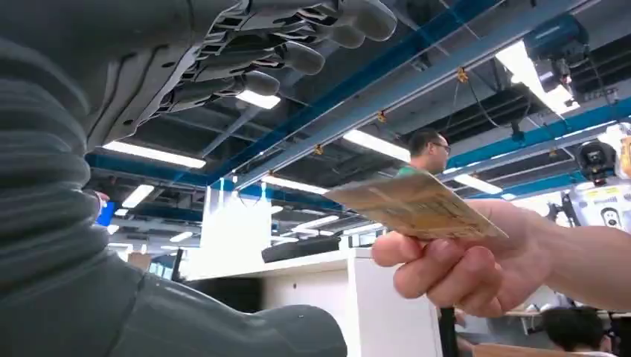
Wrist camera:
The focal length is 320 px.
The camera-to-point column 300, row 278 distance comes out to 84.9 cm.
